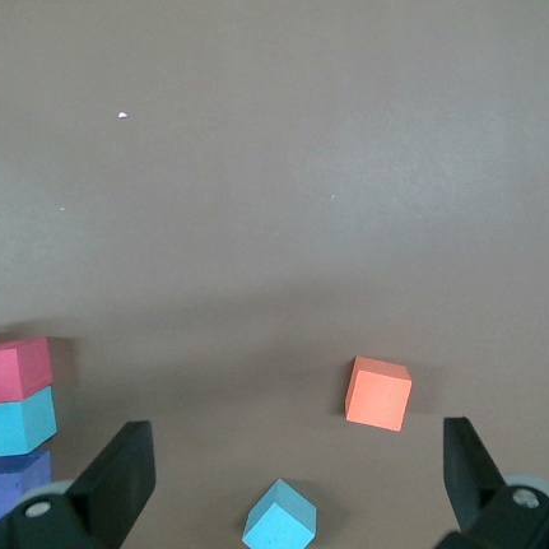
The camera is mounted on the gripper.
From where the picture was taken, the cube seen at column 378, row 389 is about 55 cm away.
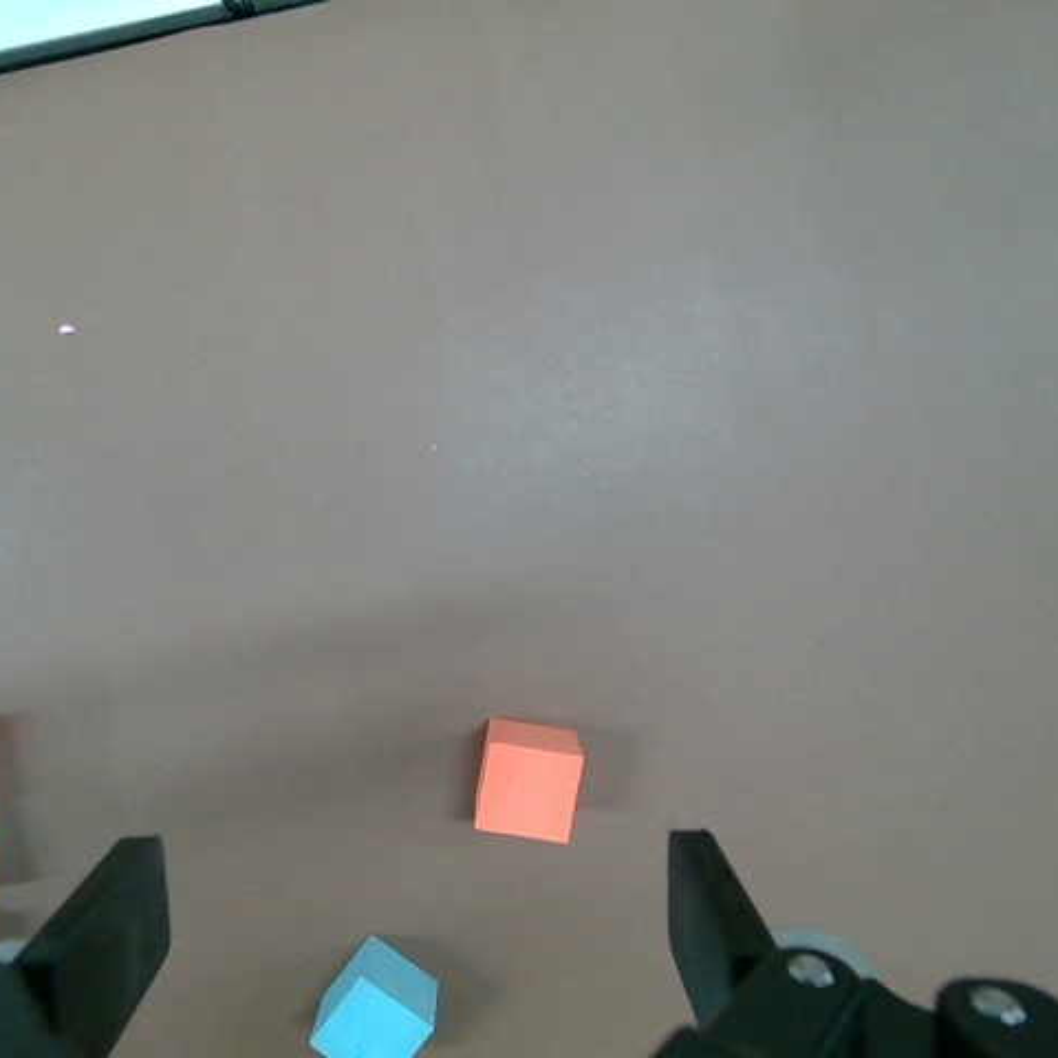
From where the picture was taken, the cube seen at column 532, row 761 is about 55 cm away.
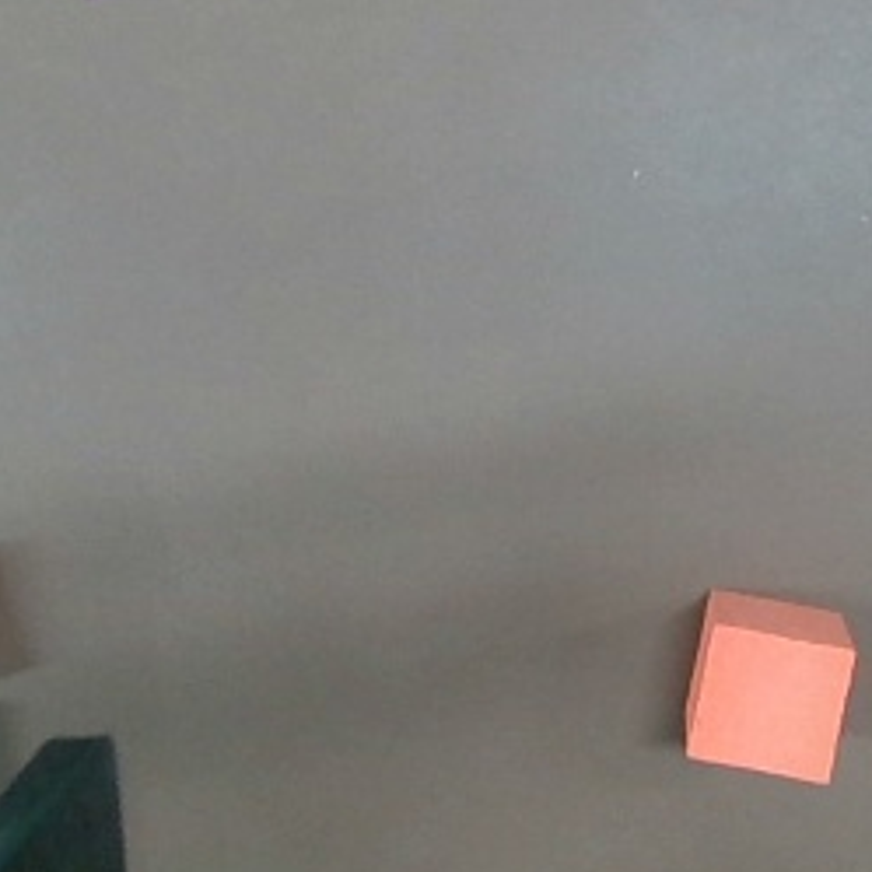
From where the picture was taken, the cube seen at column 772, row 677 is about 57 cm away.
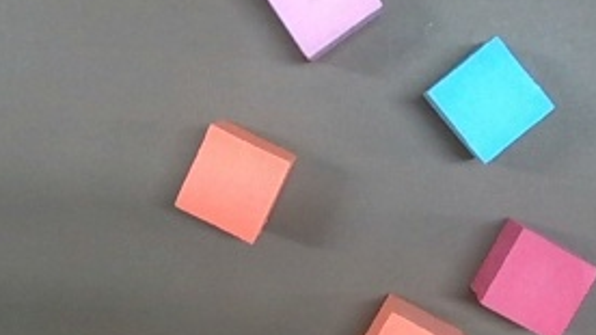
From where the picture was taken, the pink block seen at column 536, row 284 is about 56 cm away.
